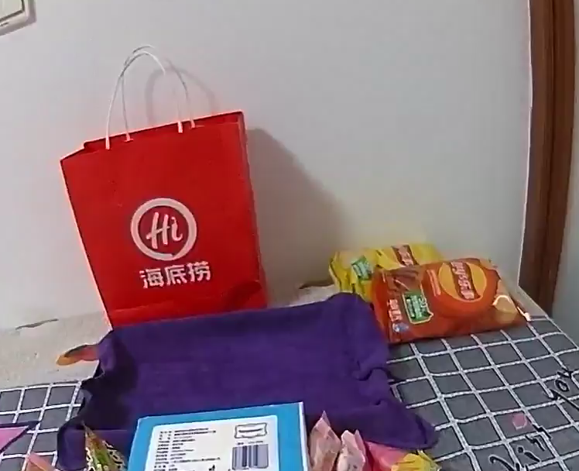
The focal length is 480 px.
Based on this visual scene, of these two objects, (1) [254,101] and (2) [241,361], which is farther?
(1) [254,101]

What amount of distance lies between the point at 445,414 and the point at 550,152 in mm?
497

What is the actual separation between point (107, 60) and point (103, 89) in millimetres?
44

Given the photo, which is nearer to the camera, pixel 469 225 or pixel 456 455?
pixel 456 455

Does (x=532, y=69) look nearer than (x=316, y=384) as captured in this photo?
No

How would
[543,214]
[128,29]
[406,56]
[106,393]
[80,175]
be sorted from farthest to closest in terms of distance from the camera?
[543,214] > [406,56] > [128,29] > [80,175] > [106,393]

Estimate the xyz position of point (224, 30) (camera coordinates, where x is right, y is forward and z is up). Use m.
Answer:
(-0.093, 0.625, 0.292)

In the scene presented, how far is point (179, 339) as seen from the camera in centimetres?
59.6

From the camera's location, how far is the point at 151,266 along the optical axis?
1.994ft

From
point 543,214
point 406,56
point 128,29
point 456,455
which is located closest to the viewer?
point 456,455

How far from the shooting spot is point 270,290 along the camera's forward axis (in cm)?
73.9

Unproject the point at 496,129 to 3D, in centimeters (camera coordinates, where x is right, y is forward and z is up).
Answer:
(32.8, 71.5, 18.6)

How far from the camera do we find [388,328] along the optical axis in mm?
553

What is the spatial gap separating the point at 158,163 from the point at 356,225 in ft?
1.09

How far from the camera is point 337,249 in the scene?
29.94 inches

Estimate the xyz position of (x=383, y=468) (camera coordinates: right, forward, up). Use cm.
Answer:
(7.3, 33.3, -17.9)

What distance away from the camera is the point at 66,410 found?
510 millimetres

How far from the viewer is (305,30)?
25.08 inches

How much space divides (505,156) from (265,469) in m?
0.63

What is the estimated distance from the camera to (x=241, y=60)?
25.31 inches

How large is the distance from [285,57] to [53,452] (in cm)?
58.3

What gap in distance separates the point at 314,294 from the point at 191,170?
0.894 feet

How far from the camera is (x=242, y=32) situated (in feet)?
2.06
